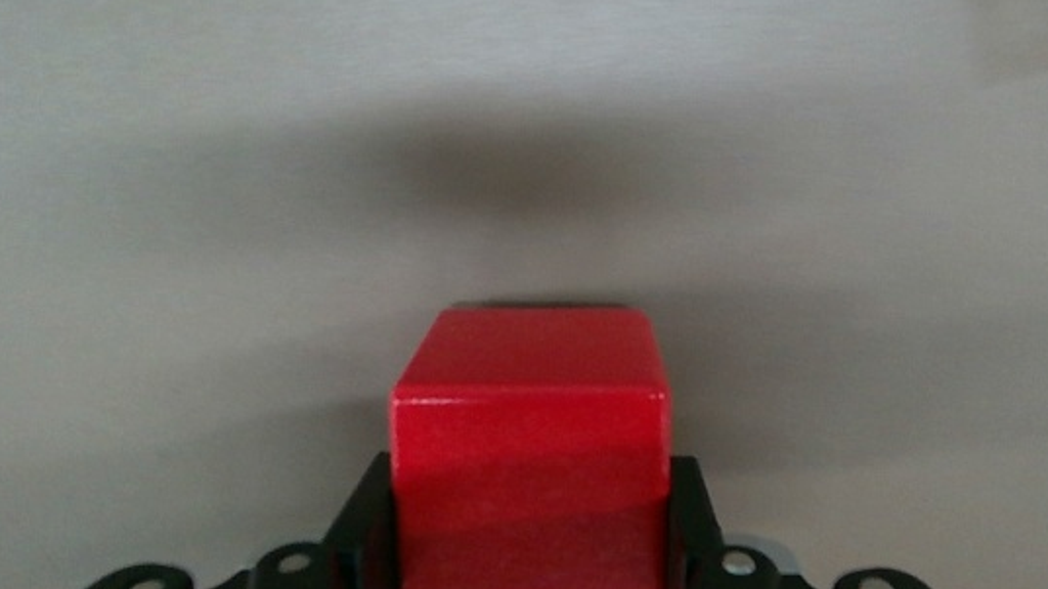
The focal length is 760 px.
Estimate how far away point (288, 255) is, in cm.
18.2
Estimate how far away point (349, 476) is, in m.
0.192
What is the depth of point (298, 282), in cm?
18.3
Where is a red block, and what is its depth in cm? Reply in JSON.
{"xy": [530, 425], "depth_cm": 13.7}
